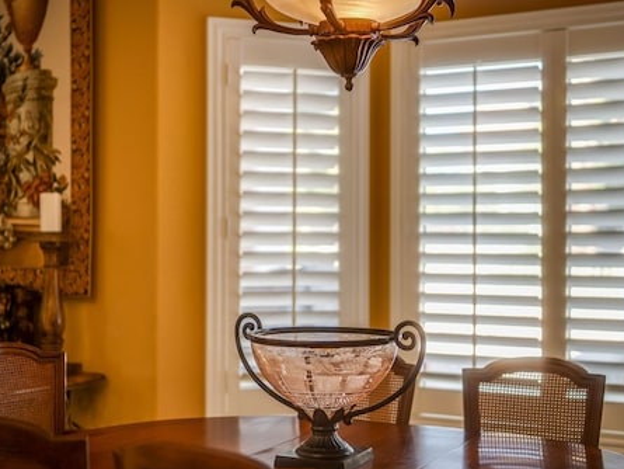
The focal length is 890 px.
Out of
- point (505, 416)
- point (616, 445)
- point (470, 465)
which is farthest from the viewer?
point (616, 445)

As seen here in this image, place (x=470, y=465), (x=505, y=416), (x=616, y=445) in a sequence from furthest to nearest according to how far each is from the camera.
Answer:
(x=616, y=445) > (x=505, y=416) > (x=470, y=465)

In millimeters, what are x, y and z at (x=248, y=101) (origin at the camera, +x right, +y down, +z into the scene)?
(-239, -502, 3382)

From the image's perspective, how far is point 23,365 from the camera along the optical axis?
2.53 meters

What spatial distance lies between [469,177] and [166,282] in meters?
1.19

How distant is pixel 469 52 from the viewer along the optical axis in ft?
10.8

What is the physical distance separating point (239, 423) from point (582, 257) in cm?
138

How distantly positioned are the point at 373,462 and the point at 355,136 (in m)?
1.63

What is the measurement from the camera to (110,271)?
11.2 ft

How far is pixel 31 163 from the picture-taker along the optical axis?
3544 mm

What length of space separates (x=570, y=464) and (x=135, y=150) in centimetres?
201

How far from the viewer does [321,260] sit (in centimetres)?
340

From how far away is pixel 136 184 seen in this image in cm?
337

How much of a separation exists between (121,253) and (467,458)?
1.74 metres

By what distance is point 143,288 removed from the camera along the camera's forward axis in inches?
131

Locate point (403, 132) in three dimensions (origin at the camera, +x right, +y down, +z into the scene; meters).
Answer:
(0.35, -0.39, 3.38)

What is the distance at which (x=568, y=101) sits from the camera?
3.13 metres

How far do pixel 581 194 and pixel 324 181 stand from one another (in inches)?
37.2

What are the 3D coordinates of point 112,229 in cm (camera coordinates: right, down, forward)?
(-76, -2, 342)

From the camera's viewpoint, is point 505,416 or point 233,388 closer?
point 505,416

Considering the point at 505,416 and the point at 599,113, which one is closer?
the point at 505,416

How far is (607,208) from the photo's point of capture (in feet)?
10.1

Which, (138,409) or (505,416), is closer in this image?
(505,416)
